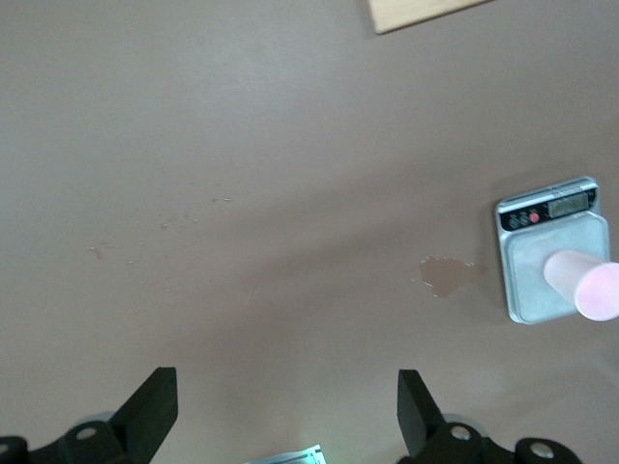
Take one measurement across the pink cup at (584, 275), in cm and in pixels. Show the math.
Real size ≈ 6.9 cm
Opposite edges: (576, 308), (590, 256)
Size in the image = √((590 − 576)² + (308 − 256)²) = 54 px
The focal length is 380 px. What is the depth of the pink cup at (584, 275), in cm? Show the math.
Depth = focal length × real size / size in the image = 380 × 6.9 / 54 = 48.6 cm
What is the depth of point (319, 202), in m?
0.527
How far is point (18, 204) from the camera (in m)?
0.508
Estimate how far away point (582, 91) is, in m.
0.499
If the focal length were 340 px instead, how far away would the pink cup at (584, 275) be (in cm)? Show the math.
Depth = focal length × real size / size in the image = 340 × 6.9 / 54 = 43.4 cm
